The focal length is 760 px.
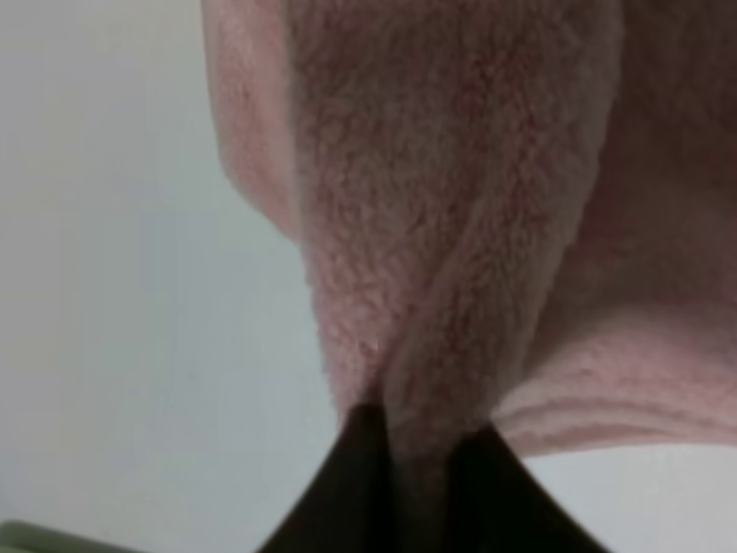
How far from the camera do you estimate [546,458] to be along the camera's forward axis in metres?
0.206

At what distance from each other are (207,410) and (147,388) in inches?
0.99

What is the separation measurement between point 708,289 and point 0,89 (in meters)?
0.211

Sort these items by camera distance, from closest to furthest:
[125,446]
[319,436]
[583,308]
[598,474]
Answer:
[583,308], [598,474], [319,436], [125,446]

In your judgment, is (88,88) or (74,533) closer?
(88,88)

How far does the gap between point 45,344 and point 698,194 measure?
23.1cm

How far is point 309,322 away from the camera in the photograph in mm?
225

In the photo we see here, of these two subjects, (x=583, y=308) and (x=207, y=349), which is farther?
(x=207, y=349)

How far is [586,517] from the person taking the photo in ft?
0.691

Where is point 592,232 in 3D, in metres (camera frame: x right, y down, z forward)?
(0.046, -0.009, 0.157)

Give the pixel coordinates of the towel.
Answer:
(453,222)

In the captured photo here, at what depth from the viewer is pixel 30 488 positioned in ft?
1.084

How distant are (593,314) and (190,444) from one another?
0.165 metres

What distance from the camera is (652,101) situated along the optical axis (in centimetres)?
14.9

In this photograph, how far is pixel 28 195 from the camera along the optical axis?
25.5 cm

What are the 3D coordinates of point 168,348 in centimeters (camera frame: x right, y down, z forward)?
(-6.7, 2.4, 25.6)

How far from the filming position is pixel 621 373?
0.165 metres

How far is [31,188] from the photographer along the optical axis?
25.2cm
